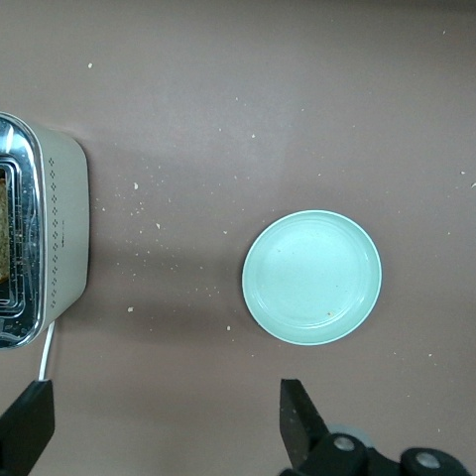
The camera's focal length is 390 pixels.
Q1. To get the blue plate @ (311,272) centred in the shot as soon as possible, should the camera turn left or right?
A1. right

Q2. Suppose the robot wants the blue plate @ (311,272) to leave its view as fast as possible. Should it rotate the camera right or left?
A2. left

